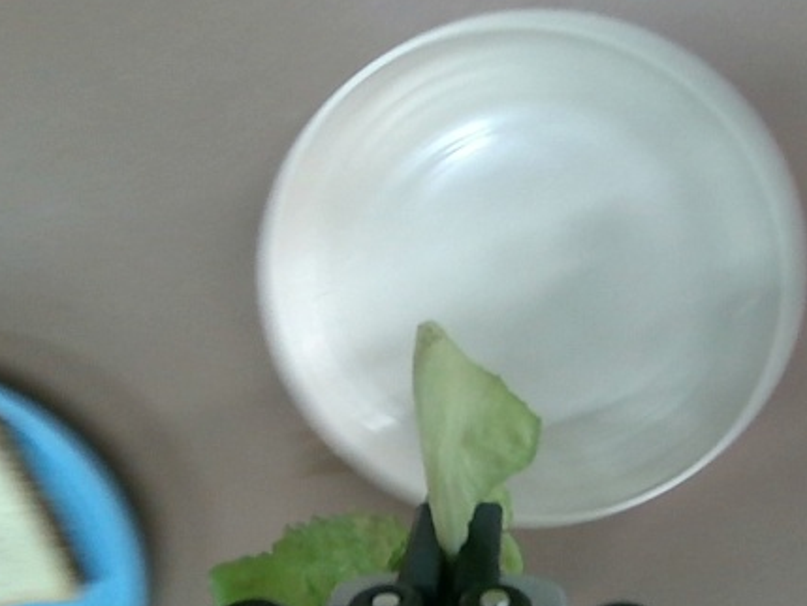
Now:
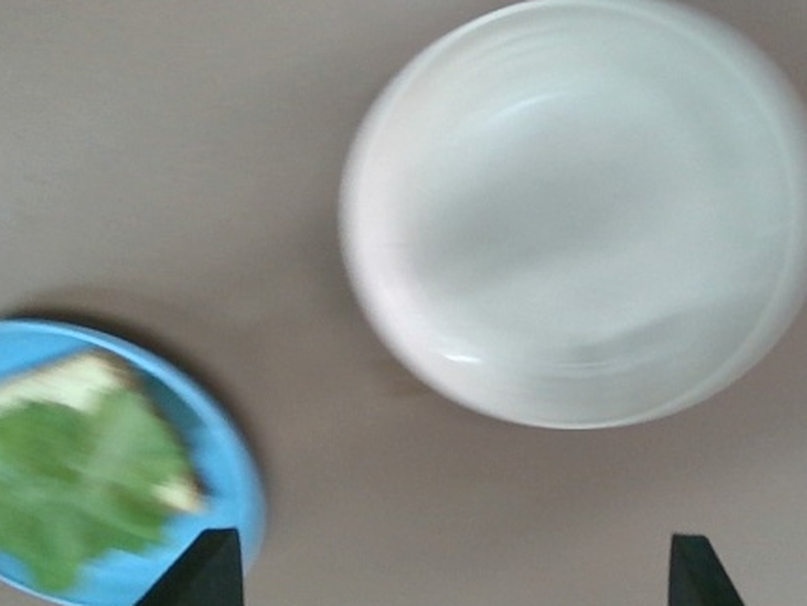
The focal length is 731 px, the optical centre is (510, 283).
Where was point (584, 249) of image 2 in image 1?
[535, 309]
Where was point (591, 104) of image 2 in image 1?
[548, 140]
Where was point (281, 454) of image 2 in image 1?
[176, 536]
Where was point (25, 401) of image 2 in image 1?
out of view
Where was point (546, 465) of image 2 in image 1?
hidden
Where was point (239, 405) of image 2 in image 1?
[131, 474]
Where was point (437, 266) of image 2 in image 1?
[364, 320]
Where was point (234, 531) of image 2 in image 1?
on the gripper
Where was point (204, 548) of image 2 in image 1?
on the gripper
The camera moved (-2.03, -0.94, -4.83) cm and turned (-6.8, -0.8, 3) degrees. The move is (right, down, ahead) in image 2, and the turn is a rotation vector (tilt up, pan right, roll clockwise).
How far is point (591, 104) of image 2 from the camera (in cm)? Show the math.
Match in image 1: (548, 140)
Lens distortion: small
Without the rotation = (548, 140) rotated by (6.8, 0.8, -3) degrees = (549, 45)
Parallax in y = 45 - 104 = -59 px
Pixels from centre = 45 - 283 = -238 px
Depth = (focal length * move down - pixels from centre * move ahead) / parallax = (731 * (-0.94) - (-238) * (-4.83)) / (-59) = (-687.14 - 1149.54) / (-59) = -1836.68 / (-59) = 31.1 cm
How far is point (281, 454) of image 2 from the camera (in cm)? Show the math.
Match in image 1: (176, 536)
Lens distortion: small
Without the rotation = (176, 536) rotated by (6.8, 0.8, -3) degrees = (210, 457)
Parallax in x = 210 - 281 = -71 px
Pixels from centre = 210 - 510 = -300 px
Depth = (focal length * move right - pixels from centre * move ahead) / parallax = (731 * (-2.03) - (-300) * (-4.83)) / (-71) = (-1483.93 - 1449) / (-71) = -2932.93 / (-71) = 41.3 cm
